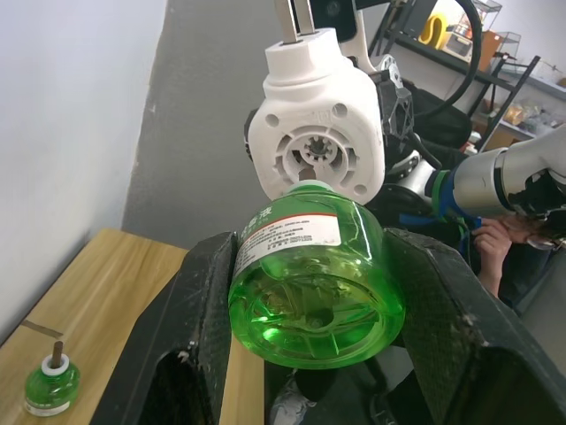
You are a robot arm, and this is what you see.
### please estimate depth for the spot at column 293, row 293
It's 8.3 centimeters away.

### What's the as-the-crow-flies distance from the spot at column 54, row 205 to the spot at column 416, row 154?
approx 39.2 centimeters

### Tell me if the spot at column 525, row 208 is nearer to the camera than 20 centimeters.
No

